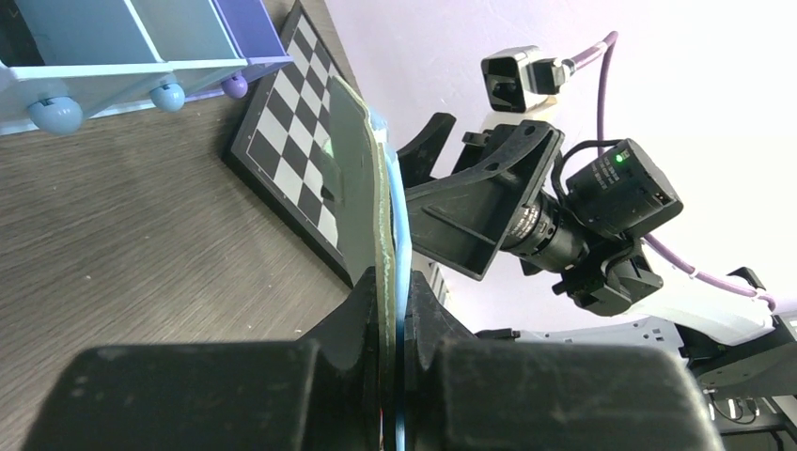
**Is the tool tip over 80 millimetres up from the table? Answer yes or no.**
yes

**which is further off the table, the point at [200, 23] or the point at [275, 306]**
The point at [200, 23] is higher.

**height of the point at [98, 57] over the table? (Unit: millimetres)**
It's 42 millimetres up.

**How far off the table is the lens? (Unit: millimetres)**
It's 226 millimetres up.

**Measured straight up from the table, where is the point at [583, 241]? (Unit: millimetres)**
It's 253 millimetres up.

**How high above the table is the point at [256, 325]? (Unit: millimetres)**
It's 0 millimetres up.

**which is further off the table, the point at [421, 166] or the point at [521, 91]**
It's the point at [521, 91].

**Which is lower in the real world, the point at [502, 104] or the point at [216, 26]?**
The point at [216, 26] is lower.

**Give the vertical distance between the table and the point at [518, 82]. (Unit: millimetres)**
It's 239 millimetres up.

